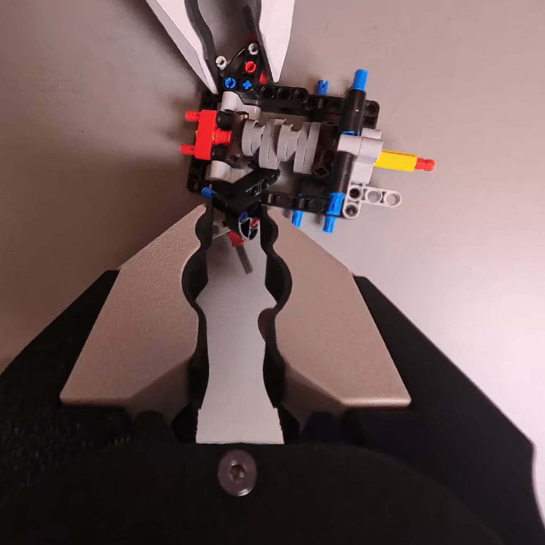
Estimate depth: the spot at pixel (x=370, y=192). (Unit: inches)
6.0
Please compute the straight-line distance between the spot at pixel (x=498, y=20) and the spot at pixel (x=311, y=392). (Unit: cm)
17.9
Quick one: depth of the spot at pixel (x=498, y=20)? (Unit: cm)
14.5
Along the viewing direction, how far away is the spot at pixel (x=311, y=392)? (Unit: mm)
71
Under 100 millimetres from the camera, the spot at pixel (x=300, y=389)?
yes
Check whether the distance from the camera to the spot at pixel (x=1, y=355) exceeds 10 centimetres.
yes
